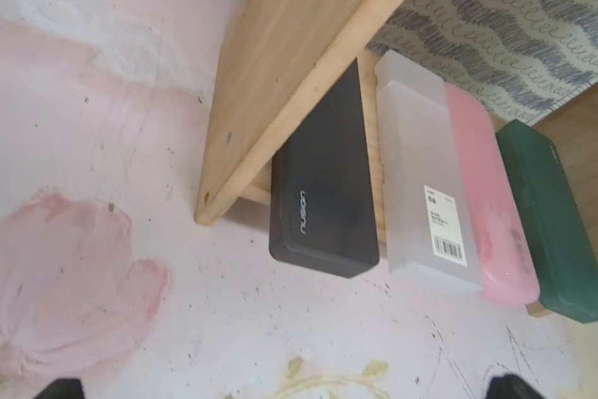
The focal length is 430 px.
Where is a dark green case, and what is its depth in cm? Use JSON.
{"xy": [574, 294], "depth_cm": 37.2}
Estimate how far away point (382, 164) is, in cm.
36.1
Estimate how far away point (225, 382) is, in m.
0.28
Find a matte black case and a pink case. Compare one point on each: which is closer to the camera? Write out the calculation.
Matte black case: at (320, 218), depth ~ 26.5 cm
Pink case: at (510, 281), depth ~ 34.3 cm
Compare the depths: 26.5 < 34.3
Closer: matte black case
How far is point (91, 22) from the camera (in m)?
0.37
